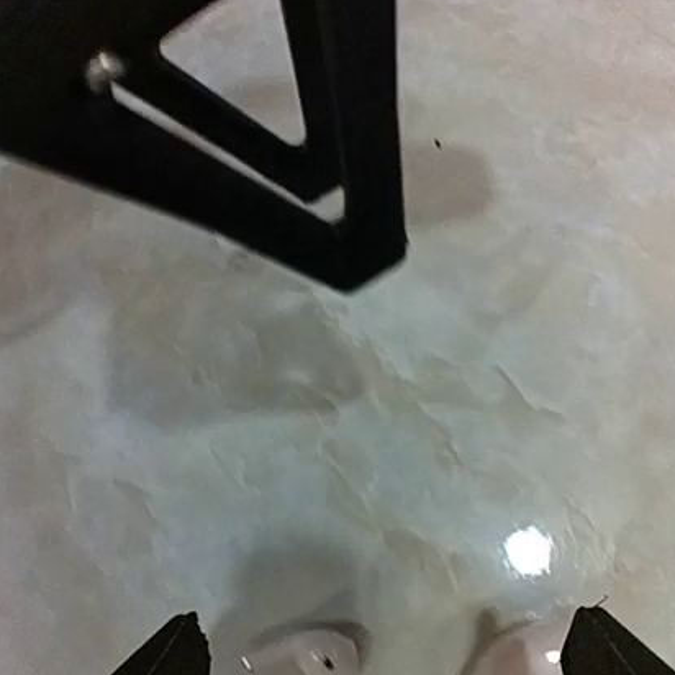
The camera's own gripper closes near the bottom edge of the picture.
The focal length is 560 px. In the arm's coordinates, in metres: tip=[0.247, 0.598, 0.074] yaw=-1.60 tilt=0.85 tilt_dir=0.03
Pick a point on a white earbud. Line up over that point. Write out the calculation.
White earbud: at (325, 654)
Where the gripper would land: (401, 625)
Gap right in the image ≈ -0.022 m
Gap up in the image ≈ -0.010 m
Image right, in the arm's axes = (cos(yaw), sin(yaw)) = (cos(-1.60), sin(-1.60)) = (-0.029, -1.000)
Image up, in the arm's axes = (-sin(yaw), cos(yaw)) = (1.000, -0.029)
Move = gap right * image right + gap up * image up = -0.022 * (-0.029, -1.000) + (-0.010) * (1.000, -0.029) = (-0.009, 0.022) m
Target = tip + move = (0.247, 0.598) + (-0.009, 0.022) = (0.238, 0.620) m
Length of the move = sqrt((-0.009)^2 + 0.022^2) = 0.024 m
Lined up before the move (within 0.02 m)? 0.024 >= 0.02, so no
